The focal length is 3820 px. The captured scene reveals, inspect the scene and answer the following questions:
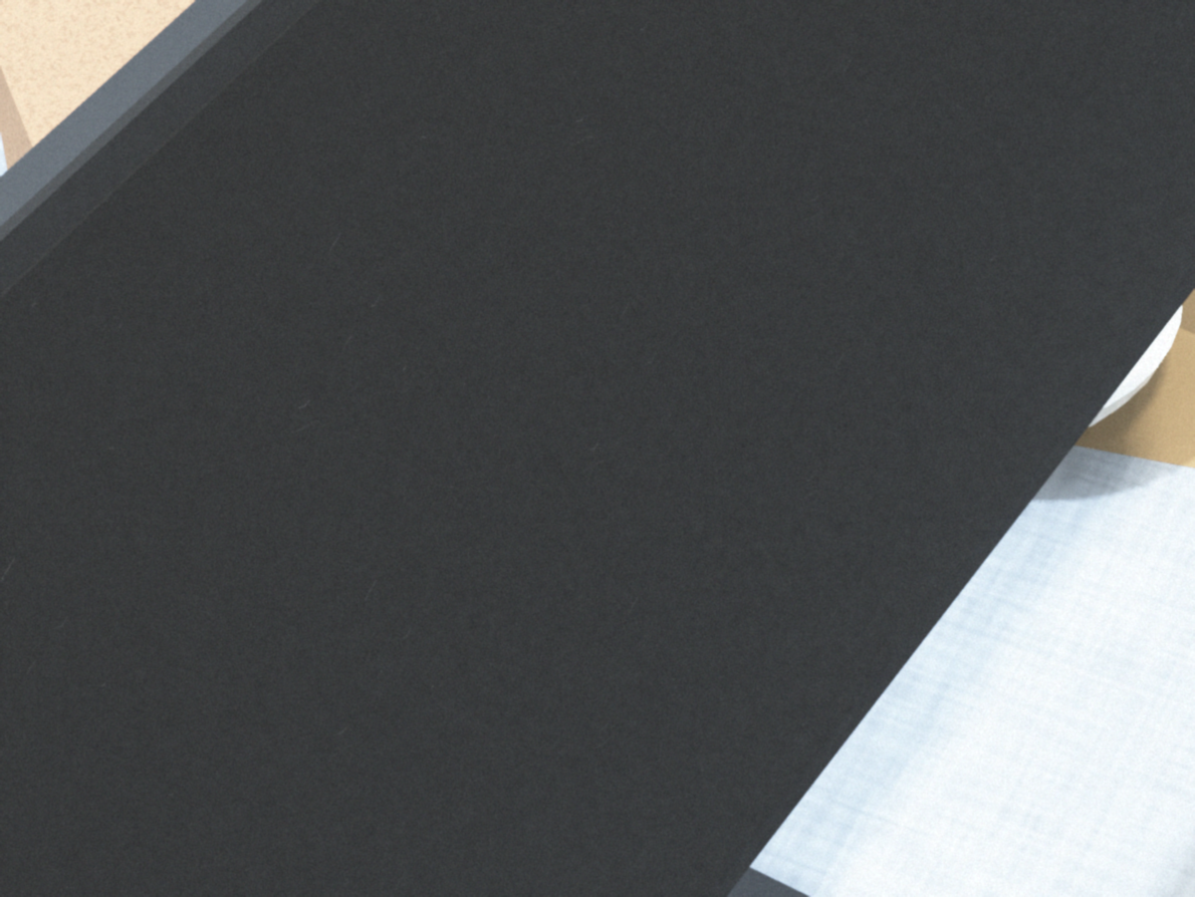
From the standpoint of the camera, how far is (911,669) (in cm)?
101.6

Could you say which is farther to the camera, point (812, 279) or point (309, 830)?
point (812, 279)

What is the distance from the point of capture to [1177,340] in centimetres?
109.9

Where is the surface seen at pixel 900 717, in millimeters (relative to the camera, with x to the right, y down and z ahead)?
(80, 71, 1004)

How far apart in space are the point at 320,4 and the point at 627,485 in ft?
0.595

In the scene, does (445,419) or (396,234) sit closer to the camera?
(396,234)

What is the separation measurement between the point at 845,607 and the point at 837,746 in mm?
46

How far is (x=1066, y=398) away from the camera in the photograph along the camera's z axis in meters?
0.909

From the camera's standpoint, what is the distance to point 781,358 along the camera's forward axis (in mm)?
743

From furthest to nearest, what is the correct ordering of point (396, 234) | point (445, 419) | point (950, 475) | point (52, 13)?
point (52, 13) > point (950, 475) > point (445, 419) > point (396, 234)

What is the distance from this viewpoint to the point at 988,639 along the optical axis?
102.2 centimetres

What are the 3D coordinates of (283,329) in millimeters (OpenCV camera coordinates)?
(-47, -18, 567)

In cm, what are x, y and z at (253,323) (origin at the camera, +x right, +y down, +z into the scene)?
(-5.0, -1.8, 55.9)

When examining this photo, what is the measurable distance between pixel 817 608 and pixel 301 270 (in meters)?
0.273

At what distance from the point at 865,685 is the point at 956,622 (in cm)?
16.8

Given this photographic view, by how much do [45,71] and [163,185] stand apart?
0.565 meters

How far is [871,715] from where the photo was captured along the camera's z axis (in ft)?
3.297

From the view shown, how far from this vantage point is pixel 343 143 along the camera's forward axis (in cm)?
56.1

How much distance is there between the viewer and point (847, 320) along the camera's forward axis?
0.766m

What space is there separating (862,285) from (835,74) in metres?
0.066

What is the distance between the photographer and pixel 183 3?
109.5cm

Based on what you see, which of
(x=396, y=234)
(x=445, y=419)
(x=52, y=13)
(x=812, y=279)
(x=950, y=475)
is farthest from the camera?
(x=52, y=13)
